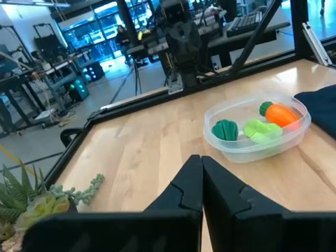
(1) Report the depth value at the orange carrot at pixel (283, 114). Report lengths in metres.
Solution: Approximately 0.379 m.
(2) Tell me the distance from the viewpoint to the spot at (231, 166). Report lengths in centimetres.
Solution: The camera is 37.0 cm from the spot at (231, 166).
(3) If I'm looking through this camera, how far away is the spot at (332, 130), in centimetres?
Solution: Looks like 34.3 cm.
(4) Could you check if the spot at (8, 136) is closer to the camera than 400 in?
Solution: Yep.
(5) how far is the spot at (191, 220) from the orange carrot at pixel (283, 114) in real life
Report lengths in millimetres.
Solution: I'd say 398 mm.
